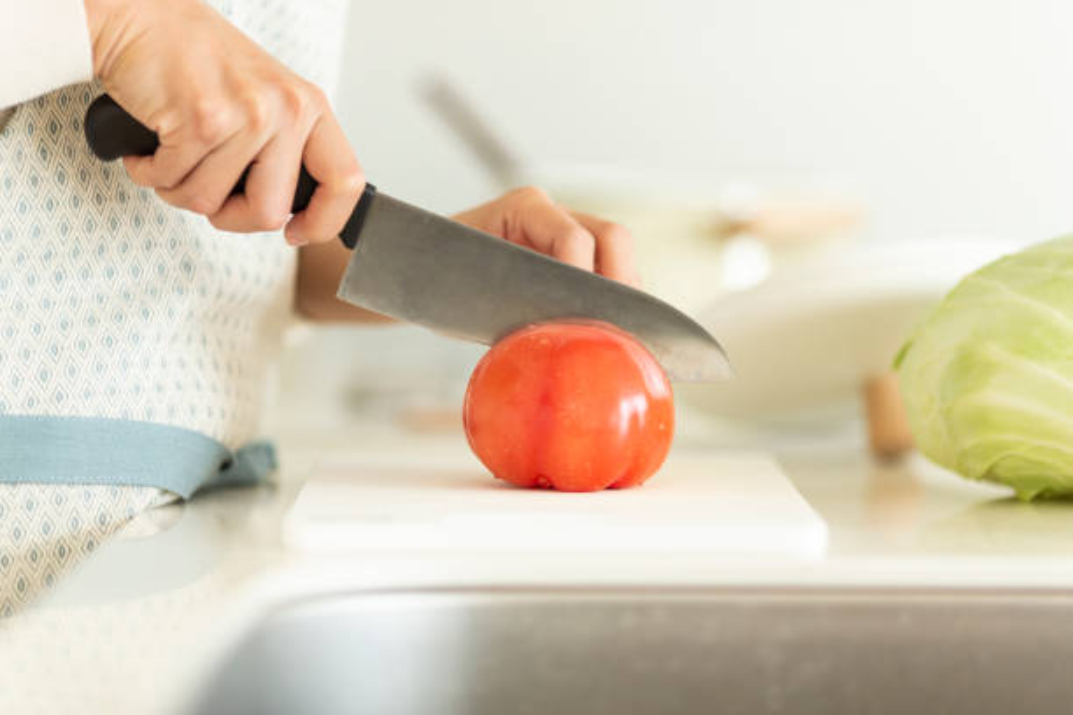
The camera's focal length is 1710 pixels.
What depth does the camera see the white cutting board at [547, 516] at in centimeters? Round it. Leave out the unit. 67
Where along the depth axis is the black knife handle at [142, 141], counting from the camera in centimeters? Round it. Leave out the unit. 70
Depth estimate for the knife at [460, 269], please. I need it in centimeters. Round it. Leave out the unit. 78
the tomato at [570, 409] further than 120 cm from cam no
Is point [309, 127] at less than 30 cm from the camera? no
